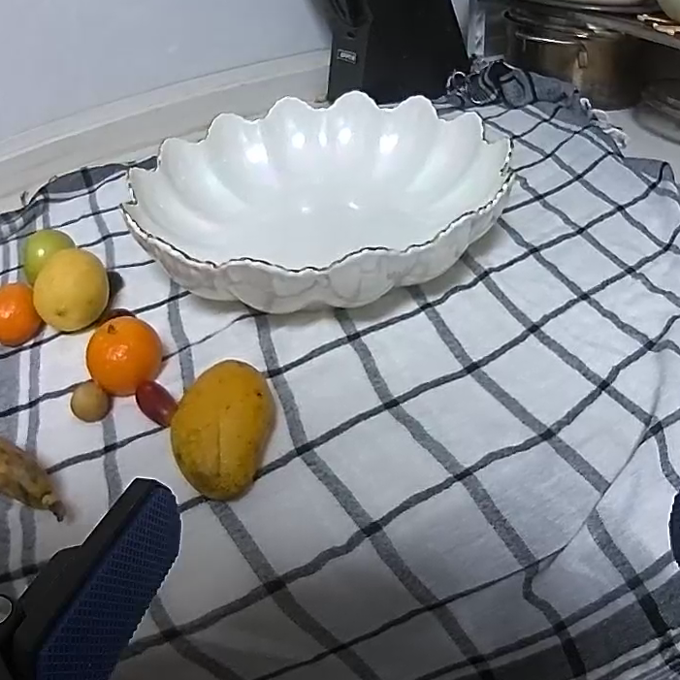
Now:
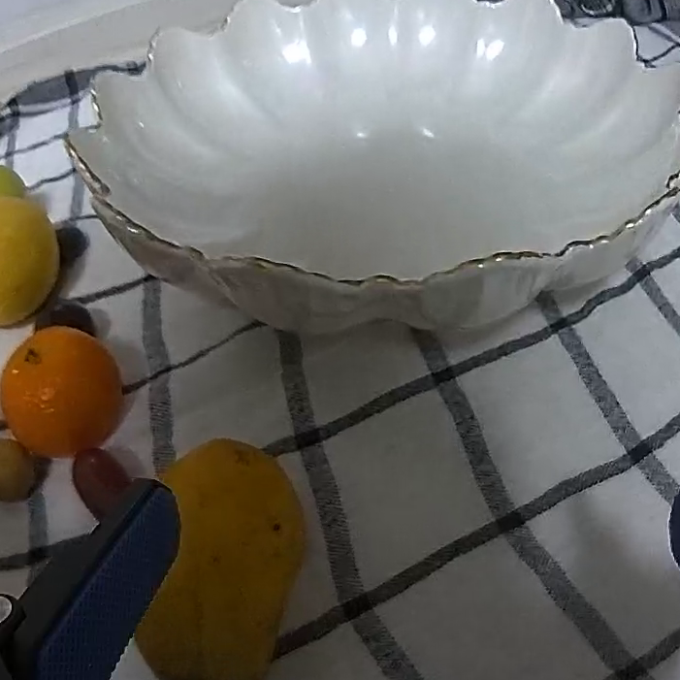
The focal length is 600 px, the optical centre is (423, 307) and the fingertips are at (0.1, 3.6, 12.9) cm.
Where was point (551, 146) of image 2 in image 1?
[429, 204]
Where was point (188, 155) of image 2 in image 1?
[191, 224]
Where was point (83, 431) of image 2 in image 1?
[143, 373]
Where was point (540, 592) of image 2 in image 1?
[408, 436]
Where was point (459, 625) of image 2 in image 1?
[361, 453]
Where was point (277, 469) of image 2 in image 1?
[260, 379]
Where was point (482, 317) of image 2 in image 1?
[367, 295]
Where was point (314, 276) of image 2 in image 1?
[276, 267]
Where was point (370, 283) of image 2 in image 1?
[304, 271]
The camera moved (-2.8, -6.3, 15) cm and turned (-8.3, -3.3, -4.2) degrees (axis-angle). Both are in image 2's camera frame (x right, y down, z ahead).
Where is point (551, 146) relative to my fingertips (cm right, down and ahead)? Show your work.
Match in image 1: (429, 204)
Lens distortion: too large to triangulate
Estimated depth ~ 30.9 cm
Right of the camera ~ 6.9 cm
Down from the camera ~ -8.6 cm
From the fingertips = (right, down, depth) - fingertips = (6.9, -8.6, 30.9) - (0.1, 3.6, 12.9) = (6.8, -12.2, 18.0) cm
If I closed now, would that point be between the fingertips? no
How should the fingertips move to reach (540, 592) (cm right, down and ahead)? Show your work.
Match in image 1: (408, 436)
Lens distortion: too large to triangulate
Estimated depth ~ 16.1 cm
Right of the camera ~ 3.5 cm
Down from the camera ~ 8.4 cm
From the fingertips = (right, down, depth) - fingertips = (3.5, 8.4, 16.1) - (0.1, 3.6, 12.9) = (3.4, 4.8, 3.2) cm
If I closed now, would that point be between the fingertips? no
